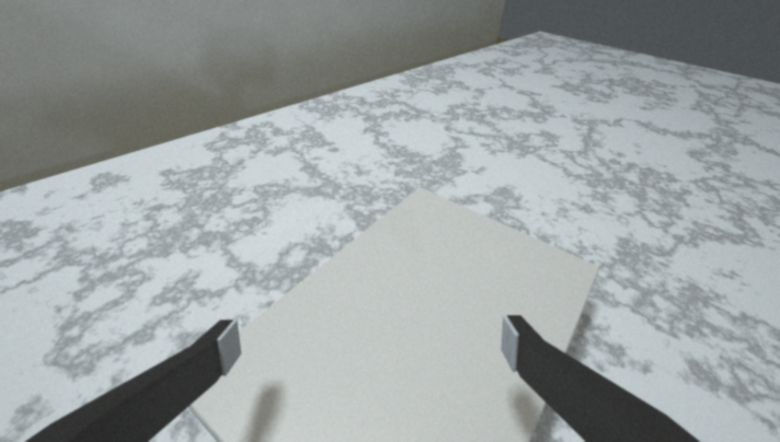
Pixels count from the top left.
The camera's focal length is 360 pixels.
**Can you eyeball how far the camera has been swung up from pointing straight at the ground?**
50°

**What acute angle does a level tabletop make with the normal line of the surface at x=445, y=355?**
90°

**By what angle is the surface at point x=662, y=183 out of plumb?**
90°

